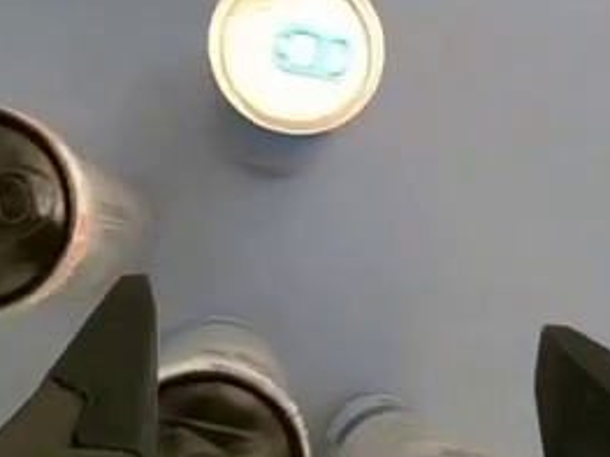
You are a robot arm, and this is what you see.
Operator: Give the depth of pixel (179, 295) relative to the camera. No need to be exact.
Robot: Looks like 35 cm.
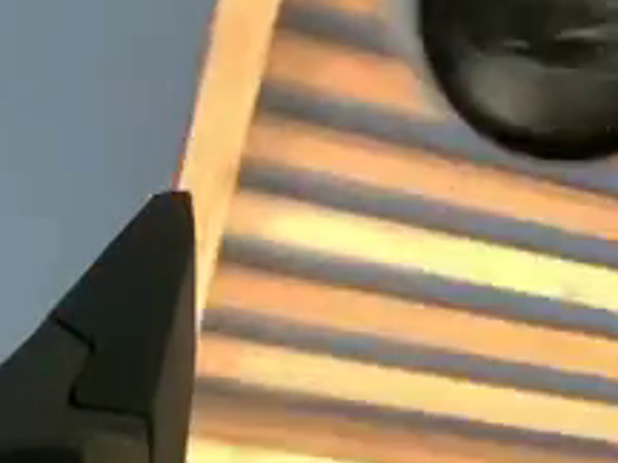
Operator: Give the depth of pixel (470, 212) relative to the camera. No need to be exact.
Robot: Looks like 30 cm.
